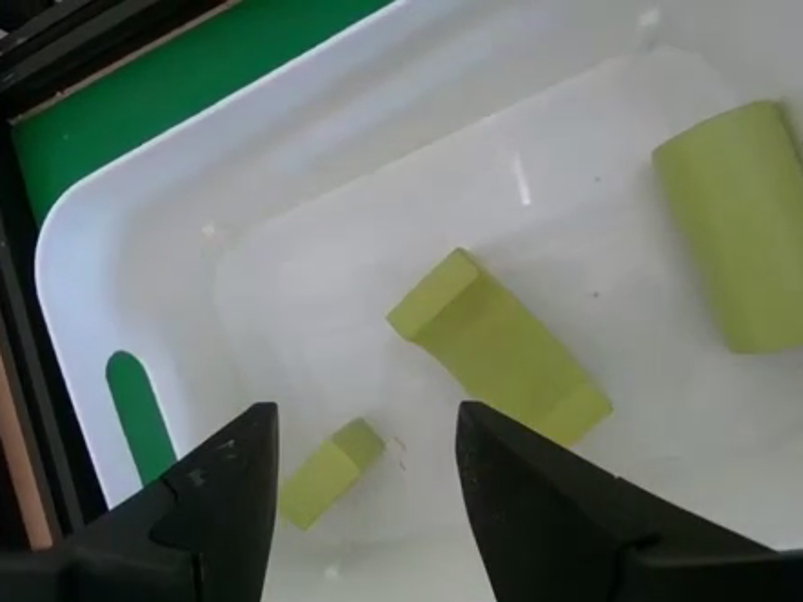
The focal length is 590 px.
<question>the lime cylinder less than 7 inches from the end effector fingertips
Reply YES or NO.</question>
<answer>YES</answer>
<question>which direction should the robot hand go, and how much, to face the small lime cube straight on
Give it in inches.</question>
<answer>Left: 0.3 inches, then down: 2.0 inches</answer>
<question>From the jaws, how far left or right is the lime bar? Give it in inches.</question>
<answer>Right: 1.7 inches</answer>
